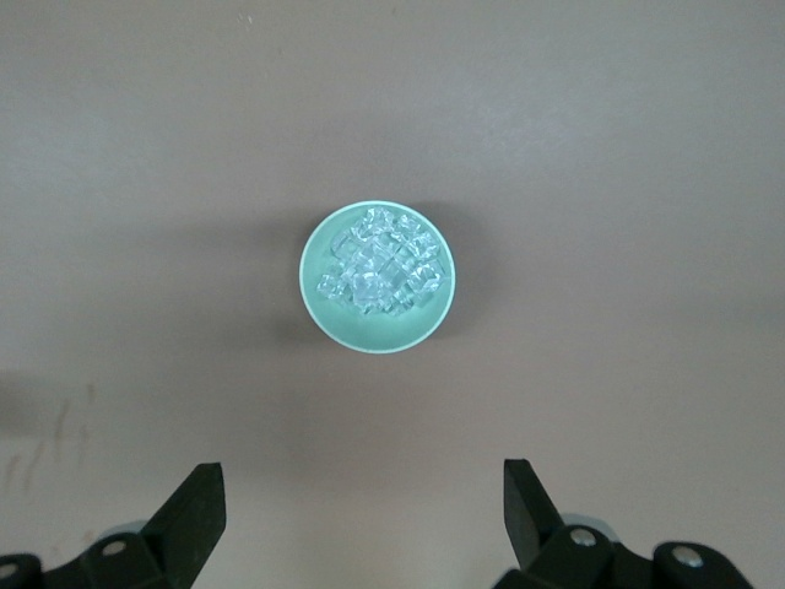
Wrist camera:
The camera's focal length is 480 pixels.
1. How far must the end effector move forward until its tips are level with the pale green bowl at 374,334?
Roughly 27.3 cm
